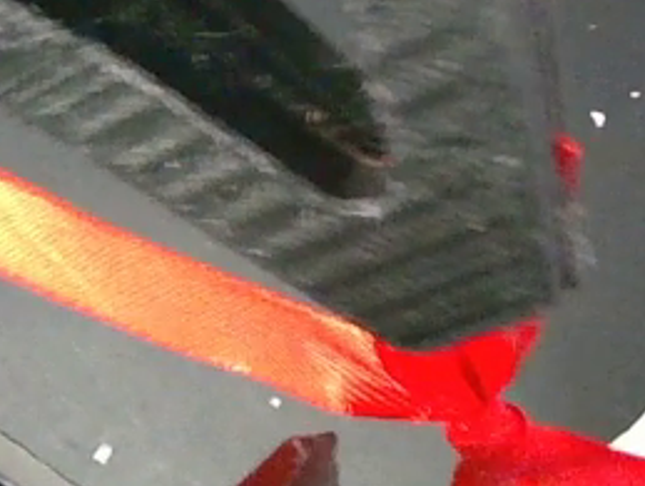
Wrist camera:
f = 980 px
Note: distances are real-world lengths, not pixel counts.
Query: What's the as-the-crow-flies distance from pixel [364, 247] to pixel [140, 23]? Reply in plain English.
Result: About 2.1 centimeters.
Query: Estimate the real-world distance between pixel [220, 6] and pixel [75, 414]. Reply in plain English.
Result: About 32.5 centimeters apart.
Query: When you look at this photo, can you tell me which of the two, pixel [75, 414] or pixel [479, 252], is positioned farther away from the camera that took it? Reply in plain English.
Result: The farther one is pixel [75, 414].
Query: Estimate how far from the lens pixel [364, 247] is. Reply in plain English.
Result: 6.9 centimeters.
